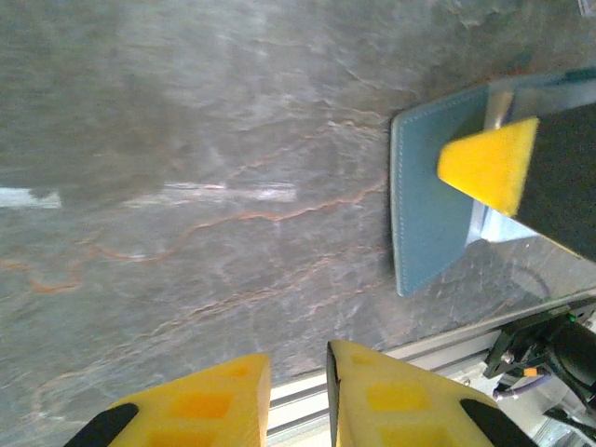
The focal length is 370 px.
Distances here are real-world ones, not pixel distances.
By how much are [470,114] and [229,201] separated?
12.7 centimetres

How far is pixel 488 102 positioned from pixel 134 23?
16.5cm

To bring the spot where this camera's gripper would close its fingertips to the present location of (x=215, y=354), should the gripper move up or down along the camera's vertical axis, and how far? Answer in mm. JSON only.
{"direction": "down", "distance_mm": 29}

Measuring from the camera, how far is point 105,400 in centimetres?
15.9

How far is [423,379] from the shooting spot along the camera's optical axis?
70 mm

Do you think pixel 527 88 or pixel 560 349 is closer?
pixel 527 88

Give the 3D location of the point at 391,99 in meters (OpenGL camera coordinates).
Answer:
(0.041, 0.053, -0.154)

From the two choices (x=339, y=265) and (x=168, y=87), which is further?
(x=339, y=265)

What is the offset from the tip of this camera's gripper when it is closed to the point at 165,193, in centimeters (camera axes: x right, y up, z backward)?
(-4.6, 4.6, -3.3)

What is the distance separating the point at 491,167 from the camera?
13.7 centimetres

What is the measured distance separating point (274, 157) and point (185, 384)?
0.091 metres

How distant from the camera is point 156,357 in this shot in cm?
16.1

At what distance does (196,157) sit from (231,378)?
0.256 feet

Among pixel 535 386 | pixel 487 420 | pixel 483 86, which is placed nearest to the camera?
pixel 487 420

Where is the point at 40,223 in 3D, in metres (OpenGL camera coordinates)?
(-0.078, 0.000, -0.112)

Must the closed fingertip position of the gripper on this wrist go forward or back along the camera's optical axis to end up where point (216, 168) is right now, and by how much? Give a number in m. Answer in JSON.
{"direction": "forward", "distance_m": 0.038}

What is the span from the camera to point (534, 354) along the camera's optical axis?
0.393m

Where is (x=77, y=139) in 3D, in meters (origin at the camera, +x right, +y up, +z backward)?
(-0.063, 0.025, -0.106)

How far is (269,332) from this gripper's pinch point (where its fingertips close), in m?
0.100

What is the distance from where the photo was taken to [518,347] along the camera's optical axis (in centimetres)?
37.8

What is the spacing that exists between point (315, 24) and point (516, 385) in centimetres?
50.4

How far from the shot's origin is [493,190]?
0.443ft

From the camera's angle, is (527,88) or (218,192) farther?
(527,88)

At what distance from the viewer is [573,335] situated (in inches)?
15.04

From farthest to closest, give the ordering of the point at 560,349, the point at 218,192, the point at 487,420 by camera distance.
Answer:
the point at 560,349 > the point at 218,192 > the point at 487,420

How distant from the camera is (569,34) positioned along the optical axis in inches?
7.48

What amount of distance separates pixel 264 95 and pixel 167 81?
0.033m
